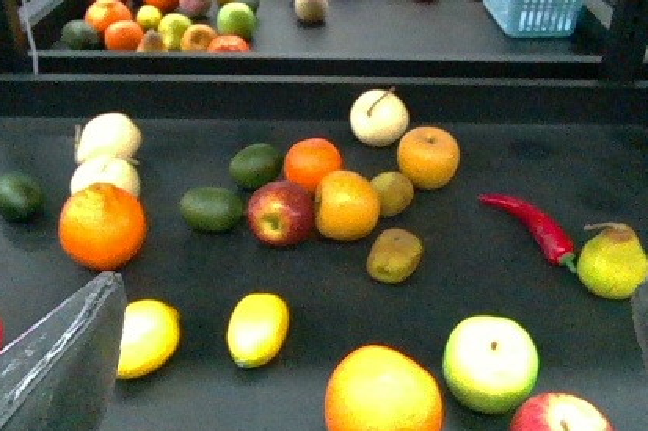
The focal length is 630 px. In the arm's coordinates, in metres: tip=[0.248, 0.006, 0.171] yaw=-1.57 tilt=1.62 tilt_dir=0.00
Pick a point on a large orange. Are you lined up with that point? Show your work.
Large orange: at (383, 409)
Going straight down, the gripper lands: below the image
Gap right in the image ≈ 0.030 m
Gap up in the image ≈ 0.262 m
Image right, in the arm's axes = (cos(yaw), sin(yaw)) = (cos(-1.57), sin(-1.57)) = (0.001, -1.000)
Image up, in the arm's axes = (-sin(yaw), cos(yaw)) = (1.000, 0.001)
Move = gap right · image right + gap up · image up = 0.030 · (0.001, -1.000) + 0.262 · (1.000, 0.001) = (0.262, -0.030) m
Target = tip + move = (0.248, 0.006) + (0.262, -0.030) = (0.510, -0.024) m
Length of the move = √(0.262² + (-0.030)²) = 0.264 m
Lined up (within 0.02 m)? 0.264 ≥ 0.02, so no
